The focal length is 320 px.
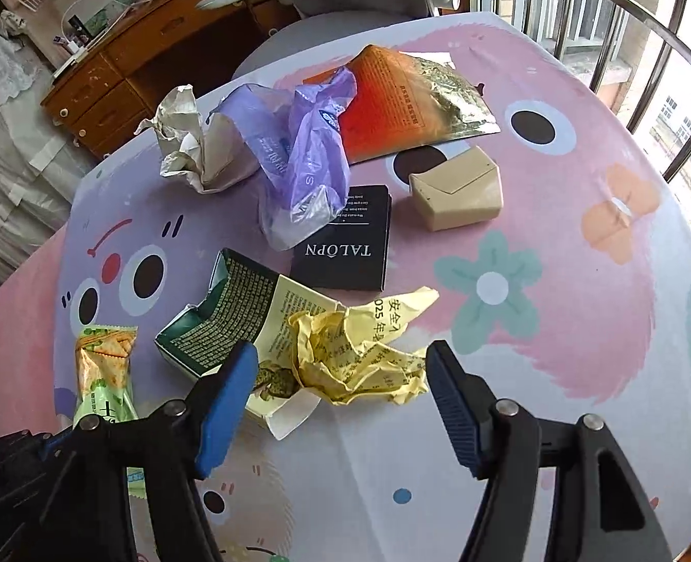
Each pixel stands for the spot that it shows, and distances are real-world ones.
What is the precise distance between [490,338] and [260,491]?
0.188 m

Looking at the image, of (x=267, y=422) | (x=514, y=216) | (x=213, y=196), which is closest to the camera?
(x=267, y=422)

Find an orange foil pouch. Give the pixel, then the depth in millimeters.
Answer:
(413,100), 229 millimeters

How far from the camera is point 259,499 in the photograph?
17.9cm

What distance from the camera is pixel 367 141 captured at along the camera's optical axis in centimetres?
23.7

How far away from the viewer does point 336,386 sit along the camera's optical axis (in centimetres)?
14.3

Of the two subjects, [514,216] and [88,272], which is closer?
[514,216]

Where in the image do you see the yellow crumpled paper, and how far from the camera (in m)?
[361, 353], 0.145 m

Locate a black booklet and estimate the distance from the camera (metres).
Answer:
(349, 250), 0.211 metres

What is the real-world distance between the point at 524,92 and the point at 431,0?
0.612 meters

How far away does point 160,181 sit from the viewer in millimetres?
312

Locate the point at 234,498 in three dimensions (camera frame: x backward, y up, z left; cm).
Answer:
(-18.2, -16.2, 8.0)

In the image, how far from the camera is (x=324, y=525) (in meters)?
0.165

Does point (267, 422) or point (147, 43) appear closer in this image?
point (267, 422)

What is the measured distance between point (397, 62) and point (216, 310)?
0.838 feet

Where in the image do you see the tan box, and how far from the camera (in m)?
(457, 188), 0.195 m

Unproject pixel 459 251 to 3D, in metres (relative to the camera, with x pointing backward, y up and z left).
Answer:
(-0.206, 0.020, -0.079)

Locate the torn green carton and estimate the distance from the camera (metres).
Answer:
(228, 322), 0.202 metres

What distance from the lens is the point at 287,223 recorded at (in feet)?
0.589

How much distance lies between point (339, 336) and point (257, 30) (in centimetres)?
131.6

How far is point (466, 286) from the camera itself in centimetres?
19.8

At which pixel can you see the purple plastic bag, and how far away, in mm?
(295, 162), 173 mm

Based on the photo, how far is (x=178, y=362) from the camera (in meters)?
0.171
